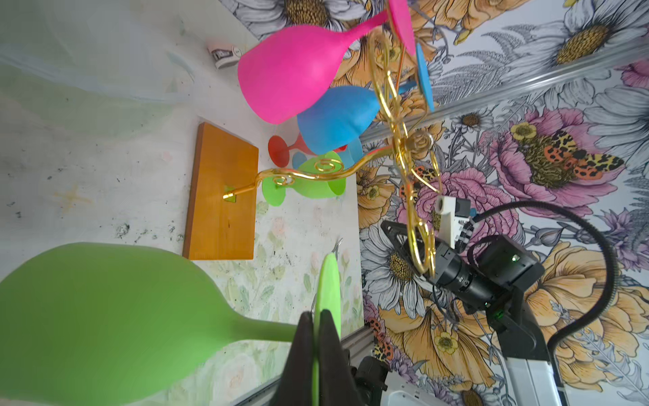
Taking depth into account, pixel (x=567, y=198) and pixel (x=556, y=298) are 10.3 inches apart.
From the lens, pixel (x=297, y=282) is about 21.6 inches away.
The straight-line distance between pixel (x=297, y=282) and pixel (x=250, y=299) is 5.5 inches.
